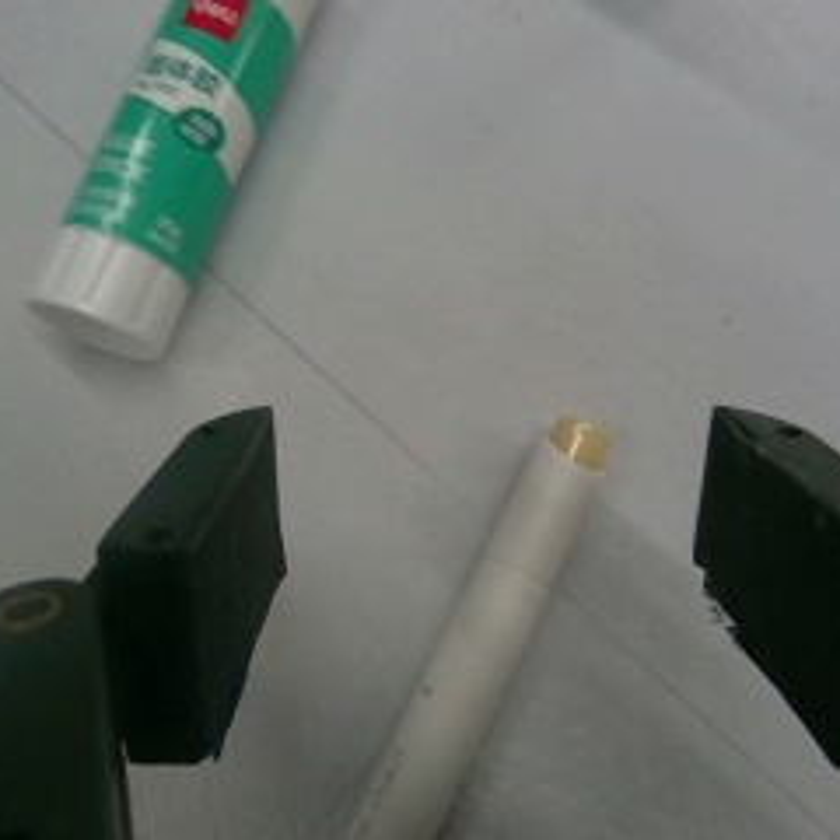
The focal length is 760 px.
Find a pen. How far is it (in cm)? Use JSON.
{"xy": [523, 579], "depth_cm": 12.4}
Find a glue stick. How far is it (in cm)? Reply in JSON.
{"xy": [180, 159], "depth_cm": 13.4}
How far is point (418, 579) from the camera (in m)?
0.136
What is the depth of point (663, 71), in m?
0.161
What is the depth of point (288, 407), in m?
0.145
